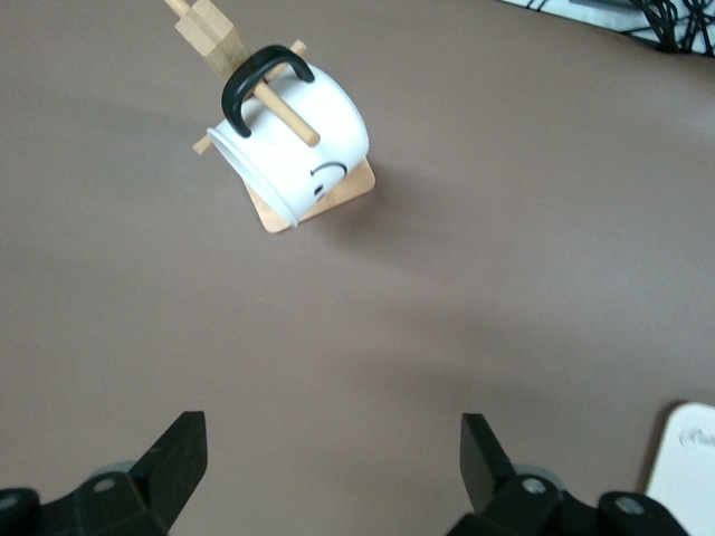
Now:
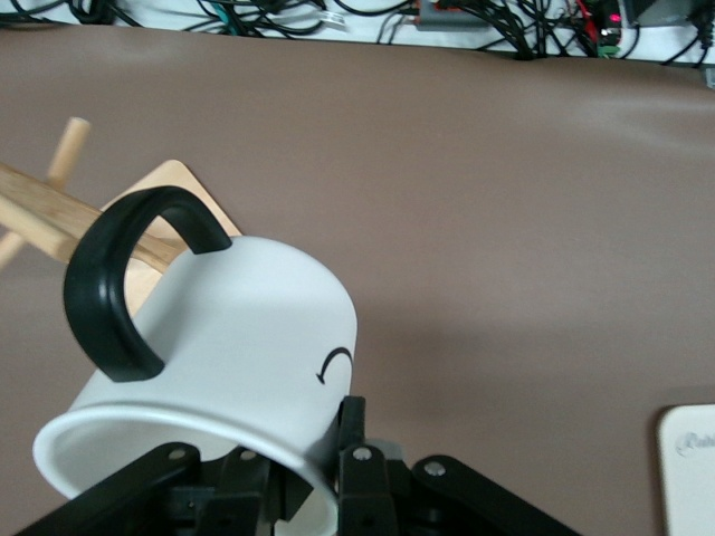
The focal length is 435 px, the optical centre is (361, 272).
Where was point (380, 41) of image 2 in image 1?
[530, 6]
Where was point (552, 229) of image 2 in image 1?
[634, 219]
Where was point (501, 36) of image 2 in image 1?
[648, 23]
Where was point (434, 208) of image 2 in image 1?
[531, 172]
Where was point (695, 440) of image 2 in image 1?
[699, 436]
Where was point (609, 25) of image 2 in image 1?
out of view
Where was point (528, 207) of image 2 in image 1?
[618, 193]
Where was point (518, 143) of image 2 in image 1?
[630, 133]
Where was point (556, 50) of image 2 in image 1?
[703, 49]
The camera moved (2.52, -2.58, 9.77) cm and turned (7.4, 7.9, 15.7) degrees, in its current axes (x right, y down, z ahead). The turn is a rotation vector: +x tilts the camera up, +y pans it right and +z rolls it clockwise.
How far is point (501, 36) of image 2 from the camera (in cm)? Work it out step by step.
Same point in image 1: (648, 23)
Lens distortion: small
Without the rotation = (648, 23) rotated by (-7.4, -7.9, -15.7) degrees = (495, 54)
Parallax in y = 54 - 36 = 18 px
Pixels from centre = 54 - 272 = -218 px
Depth = (focal length × move down - pixels from centre × move ahead) / parallax = (435 × (-2.58) - (-218) × 9.77) / 18 = (-1122.3 - (-2129.86)) / 18 = 1007.56 / 18 = 56.0 cm
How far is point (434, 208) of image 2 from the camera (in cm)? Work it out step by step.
Same point in image 1: (531, 172)
Lens distortion: small
Without the rotation = (531, 172) rotated by (-7.4, -7.9, -15.7) degrees = (439, 200)
Parallax in y = 200 - 208 = -8 px, too small to triangulate
Depth ≈ 51.8 cm
